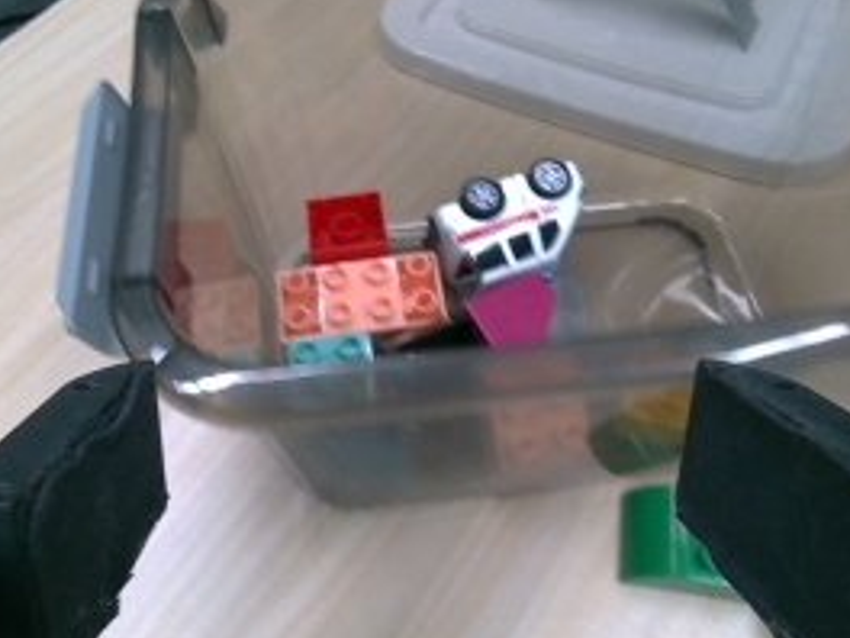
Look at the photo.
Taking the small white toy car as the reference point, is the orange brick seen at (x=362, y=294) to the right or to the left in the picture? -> left
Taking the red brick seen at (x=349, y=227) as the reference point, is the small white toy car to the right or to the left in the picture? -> right
